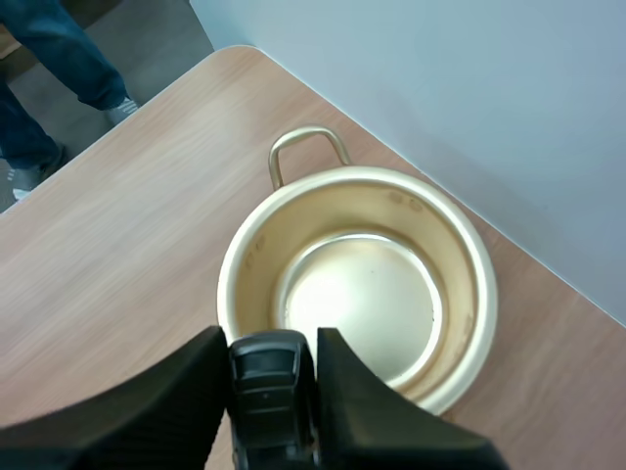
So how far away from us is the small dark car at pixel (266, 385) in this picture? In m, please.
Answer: 0.103
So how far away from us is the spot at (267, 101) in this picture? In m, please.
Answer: 0.382
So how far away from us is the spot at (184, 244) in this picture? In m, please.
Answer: 0.336
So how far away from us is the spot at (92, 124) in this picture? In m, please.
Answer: 1.479
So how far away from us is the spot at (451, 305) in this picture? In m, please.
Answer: 0.261
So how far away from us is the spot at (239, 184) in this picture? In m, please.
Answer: 0.350
